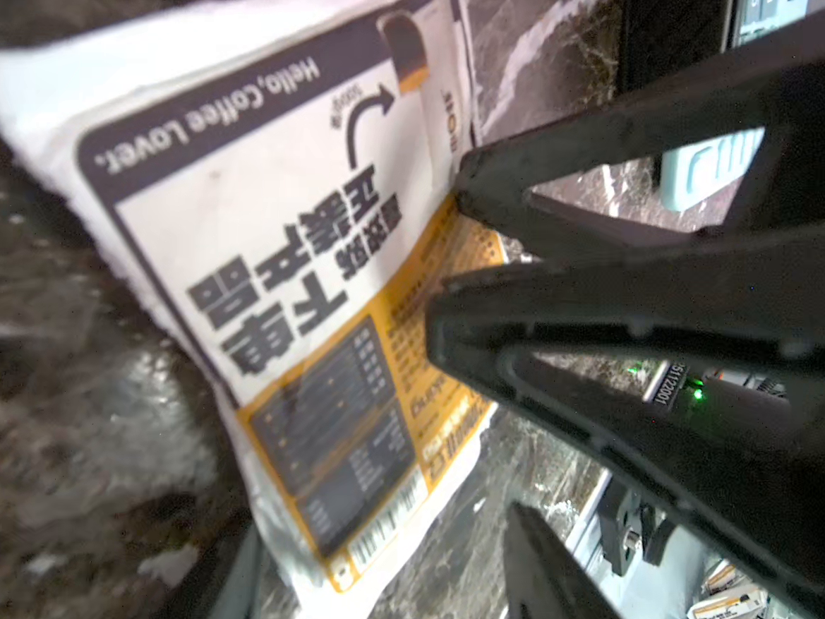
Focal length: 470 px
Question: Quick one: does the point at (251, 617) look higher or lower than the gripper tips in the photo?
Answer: Lower.

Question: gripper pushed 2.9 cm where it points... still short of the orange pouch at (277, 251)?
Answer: No.

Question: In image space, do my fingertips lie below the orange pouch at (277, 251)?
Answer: Yes.

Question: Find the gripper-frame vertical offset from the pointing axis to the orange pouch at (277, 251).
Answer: Up by 5.2 cm.

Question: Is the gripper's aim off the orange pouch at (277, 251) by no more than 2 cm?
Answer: No.

